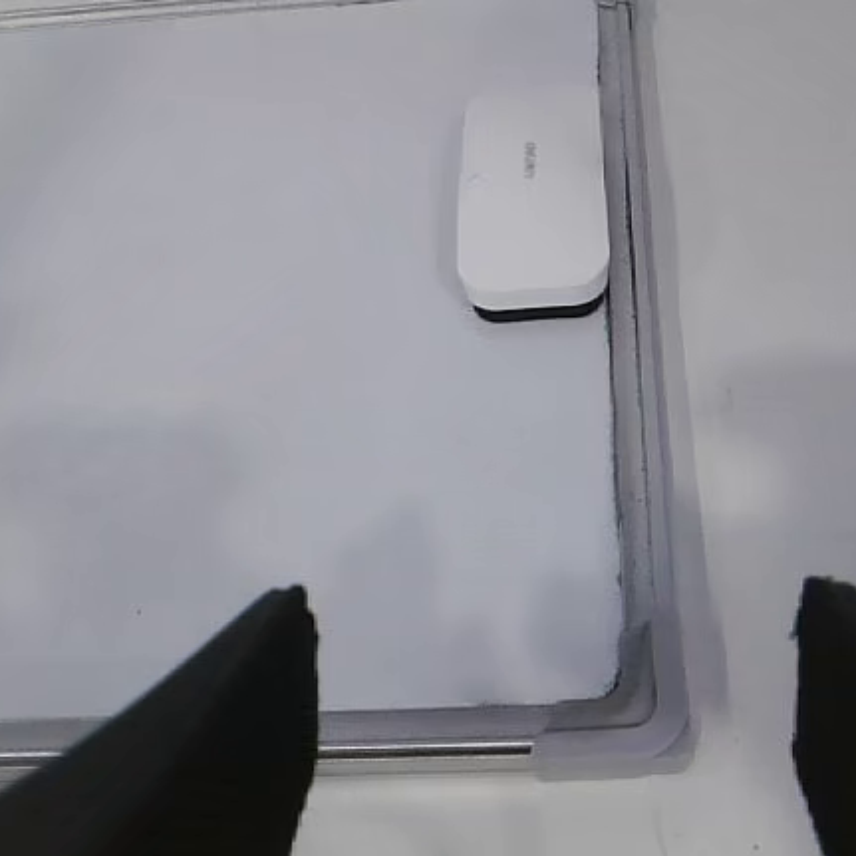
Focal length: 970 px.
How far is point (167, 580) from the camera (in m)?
0.344
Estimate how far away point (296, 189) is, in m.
0.466
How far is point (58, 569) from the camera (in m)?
0.349
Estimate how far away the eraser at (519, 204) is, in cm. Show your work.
Physical size ≈ 6.2 cm
Opposite edges: (456, 207), (607, 200)
Apparent size = √((607 - 456)² + (207 - 200)²) = 151 px
Distance = focal length · physical size / apparent size = 970 · 6.2 / 151 = 39.8 cm
